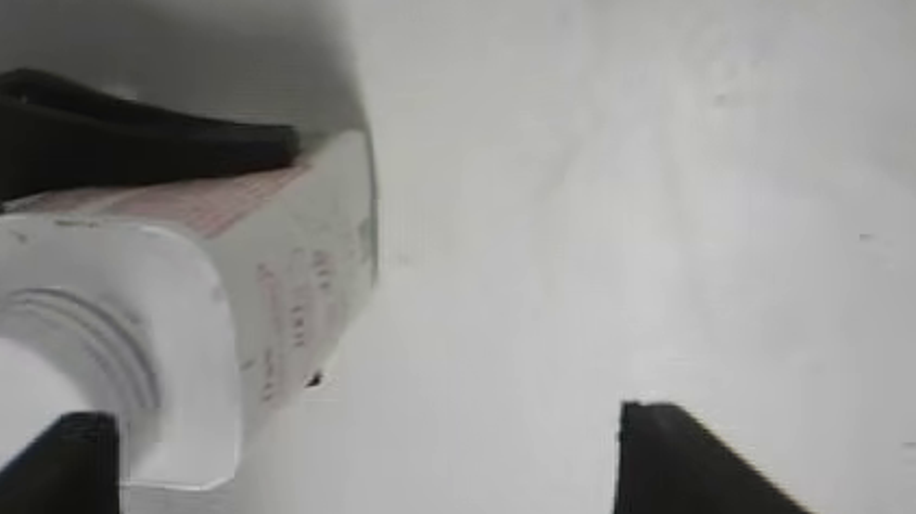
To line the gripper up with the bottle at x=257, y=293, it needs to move 2.0 cm to the left.
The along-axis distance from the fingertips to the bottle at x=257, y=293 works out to 9.1 cm.
